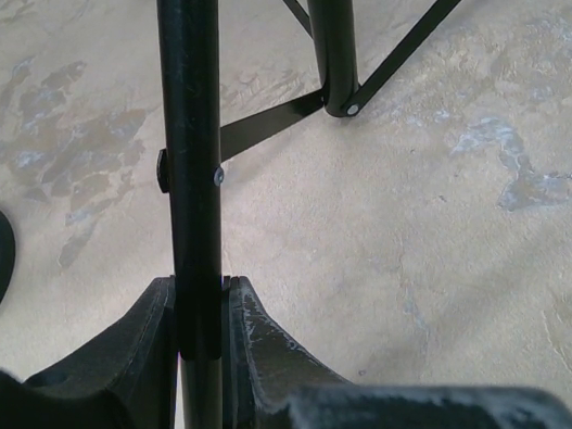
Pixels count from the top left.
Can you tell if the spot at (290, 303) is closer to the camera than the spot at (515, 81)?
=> Yes.
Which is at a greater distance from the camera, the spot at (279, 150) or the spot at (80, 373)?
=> The spot at (279, 150).
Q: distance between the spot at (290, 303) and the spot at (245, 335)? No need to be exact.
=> Around 0.13 m.
